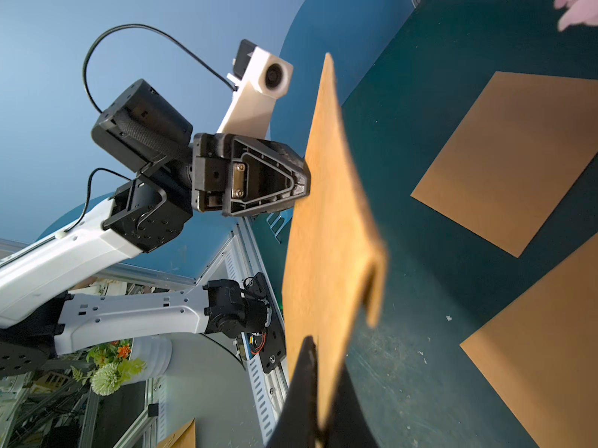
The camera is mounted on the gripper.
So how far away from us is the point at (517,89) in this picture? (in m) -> 0.358m
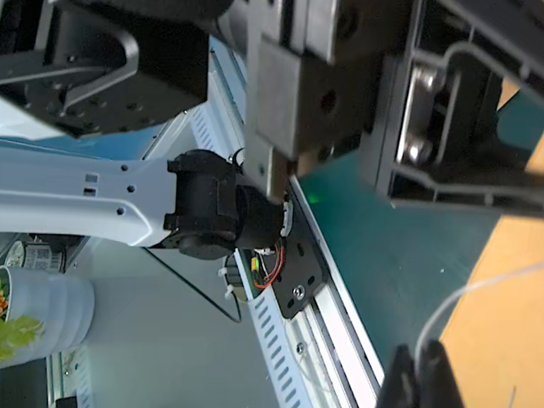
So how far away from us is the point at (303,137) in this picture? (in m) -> 0.122m
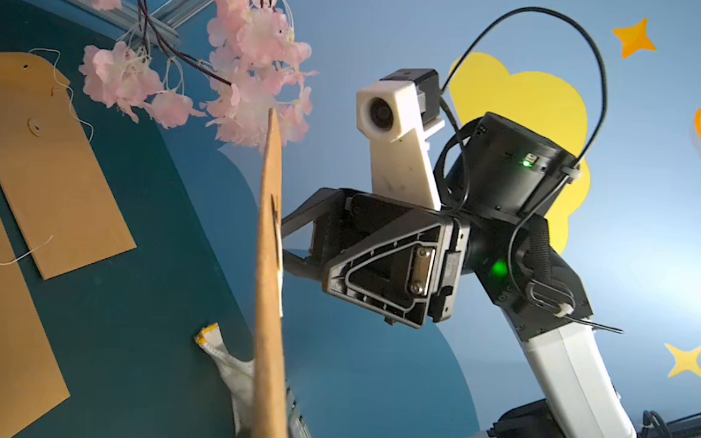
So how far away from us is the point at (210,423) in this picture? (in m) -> 0.570m
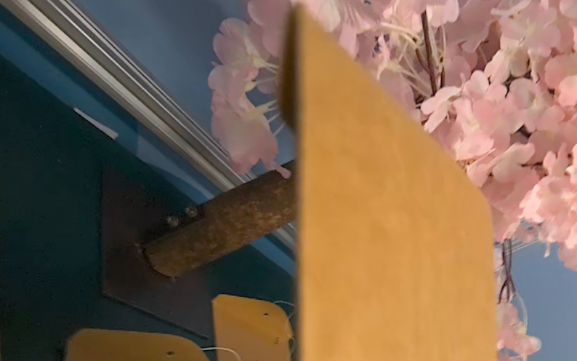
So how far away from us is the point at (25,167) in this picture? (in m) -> 0.446m
